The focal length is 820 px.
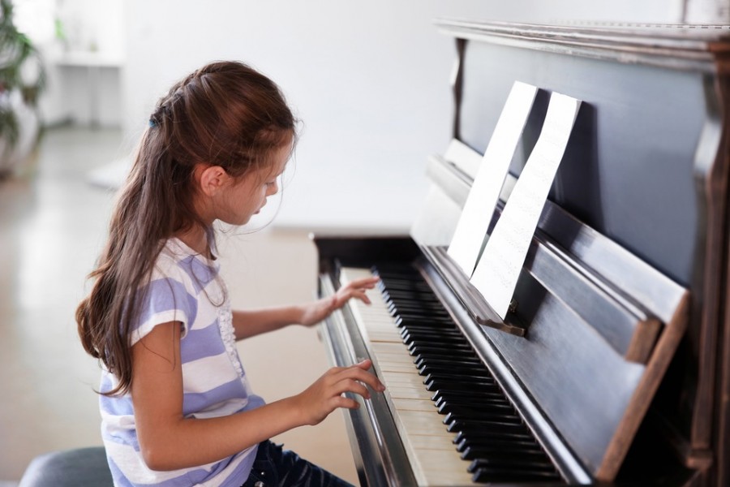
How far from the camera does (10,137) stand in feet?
20.7

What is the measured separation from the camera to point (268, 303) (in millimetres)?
3926

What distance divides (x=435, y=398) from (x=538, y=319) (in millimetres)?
211

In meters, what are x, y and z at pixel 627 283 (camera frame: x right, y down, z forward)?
(0.34, 0.05, 1.06)

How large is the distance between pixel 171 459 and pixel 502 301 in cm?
57

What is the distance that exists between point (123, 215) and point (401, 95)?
3.68 m

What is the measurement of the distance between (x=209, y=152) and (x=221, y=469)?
53cm

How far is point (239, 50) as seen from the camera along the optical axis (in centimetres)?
506

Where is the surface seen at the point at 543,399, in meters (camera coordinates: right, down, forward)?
(0.25, 0.22, 1.16)

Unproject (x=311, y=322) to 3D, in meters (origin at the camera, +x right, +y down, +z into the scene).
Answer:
(-0.12, 0.18, 1.86)

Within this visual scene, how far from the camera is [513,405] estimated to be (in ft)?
4.08

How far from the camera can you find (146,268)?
4.19 feet

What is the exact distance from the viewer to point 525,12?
4684 mm

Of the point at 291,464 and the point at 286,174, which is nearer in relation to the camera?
the point at 291,464

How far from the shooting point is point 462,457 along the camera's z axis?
1115mm

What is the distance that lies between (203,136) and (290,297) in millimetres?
2730

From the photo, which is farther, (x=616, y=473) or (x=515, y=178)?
(x=515, y=178)

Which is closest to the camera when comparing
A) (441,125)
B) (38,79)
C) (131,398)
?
(131,398)

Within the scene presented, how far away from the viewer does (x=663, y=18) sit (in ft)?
11.3

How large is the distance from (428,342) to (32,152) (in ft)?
22.6

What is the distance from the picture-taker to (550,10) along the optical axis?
14.8 feet

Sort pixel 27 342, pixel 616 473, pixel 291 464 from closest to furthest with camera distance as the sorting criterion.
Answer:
pixel 616 473 → pixel 291 464 → pixel 27 342

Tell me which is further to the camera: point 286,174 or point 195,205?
point 286,174
